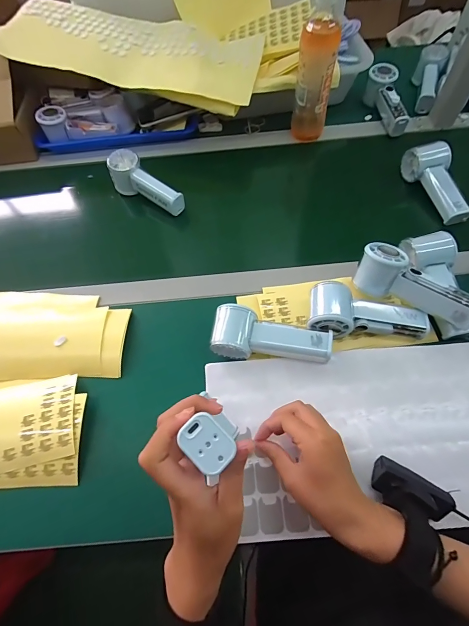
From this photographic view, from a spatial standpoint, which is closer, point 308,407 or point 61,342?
point 308,407

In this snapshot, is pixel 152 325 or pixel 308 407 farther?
pixel 152 325

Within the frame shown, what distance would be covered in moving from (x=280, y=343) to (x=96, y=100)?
2.097 feet

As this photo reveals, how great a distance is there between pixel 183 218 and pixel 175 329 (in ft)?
0.768

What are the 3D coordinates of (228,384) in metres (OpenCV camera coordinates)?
(-0.008, 0.093, 0.412)

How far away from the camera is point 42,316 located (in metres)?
0.462

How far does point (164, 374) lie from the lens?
43.7 centimetres

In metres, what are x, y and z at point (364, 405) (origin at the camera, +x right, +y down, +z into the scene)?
(0.155, 0.110, 0.379)

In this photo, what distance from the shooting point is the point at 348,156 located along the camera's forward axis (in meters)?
0.744

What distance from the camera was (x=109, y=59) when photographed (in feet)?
1.948

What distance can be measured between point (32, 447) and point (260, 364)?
294 millimetres

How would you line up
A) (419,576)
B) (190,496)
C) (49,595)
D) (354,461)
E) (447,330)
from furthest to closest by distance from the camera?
1. (49,595)
2. (447,330)
3. (354,461)
4. (419,576)
5. (190,496)

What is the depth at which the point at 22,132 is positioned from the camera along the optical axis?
1.977 ft

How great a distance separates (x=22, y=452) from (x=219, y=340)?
269mm

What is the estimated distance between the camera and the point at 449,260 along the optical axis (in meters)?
0.447

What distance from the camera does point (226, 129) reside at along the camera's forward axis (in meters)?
0.669

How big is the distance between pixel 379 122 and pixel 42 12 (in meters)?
0.710

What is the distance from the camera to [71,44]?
0.598 m

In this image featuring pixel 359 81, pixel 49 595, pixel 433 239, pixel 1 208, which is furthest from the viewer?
pixel 49 595

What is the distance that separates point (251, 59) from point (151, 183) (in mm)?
314

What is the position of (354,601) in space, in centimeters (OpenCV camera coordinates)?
(12.8, 30.8, 33.9)

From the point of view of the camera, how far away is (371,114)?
0.660 m

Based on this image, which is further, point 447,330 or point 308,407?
point 447,330
